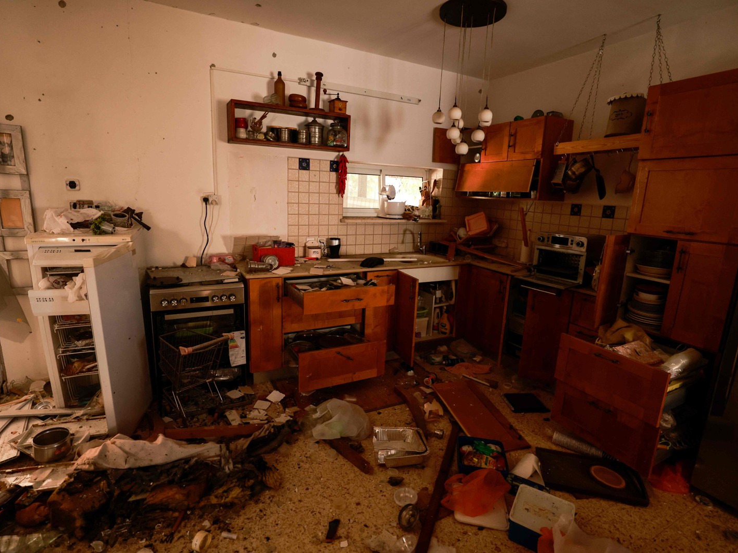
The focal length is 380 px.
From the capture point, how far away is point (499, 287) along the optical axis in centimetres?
320

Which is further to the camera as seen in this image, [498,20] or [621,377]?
[498,20]

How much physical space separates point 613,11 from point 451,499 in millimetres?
3084

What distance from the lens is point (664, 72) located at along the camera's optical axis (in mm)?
2611

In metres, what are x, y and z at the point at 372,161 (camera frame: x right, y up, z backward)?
(0.03, 1.08, -3.56)

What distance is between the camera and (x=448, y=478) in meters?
1.98

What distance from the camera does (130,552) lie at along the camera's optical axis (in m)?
1.55

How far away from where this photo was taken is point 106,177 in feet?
8.72

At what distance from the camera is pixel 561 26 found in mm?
2670

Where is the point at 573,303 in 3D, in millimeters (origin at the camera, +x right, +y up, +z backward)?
(1466, -198, -2706)

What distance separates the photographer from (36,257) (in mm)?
2043

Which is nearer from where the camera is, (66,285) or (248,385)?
(66,285)

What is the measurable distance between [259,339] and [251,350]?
0.32 feet

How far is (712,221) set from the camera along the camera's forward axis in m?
1.94

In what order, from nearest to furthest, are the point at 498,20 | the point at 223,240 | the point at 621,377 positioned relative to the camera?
the point at 621,377 < the point at 498,20 < the point at 223,240

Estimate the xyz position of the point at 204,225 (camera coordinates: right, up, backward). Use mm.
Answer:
(-1299, 399, -2983)

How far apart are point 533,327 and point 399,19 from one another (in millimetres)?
2480

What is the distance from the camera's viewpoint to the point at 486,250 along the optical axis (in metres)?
3.84

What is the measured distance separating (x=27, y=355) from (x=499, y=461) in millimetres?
3214

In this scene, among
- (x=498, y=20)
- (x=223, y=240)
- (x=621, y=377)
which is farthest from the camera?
(x=223, y=240)

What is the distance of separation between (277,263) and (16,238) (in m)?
1.69

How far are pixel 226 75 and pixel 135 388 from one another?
7.55 feet

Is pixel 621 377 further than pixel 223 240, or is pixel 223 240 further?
pixel 223 240
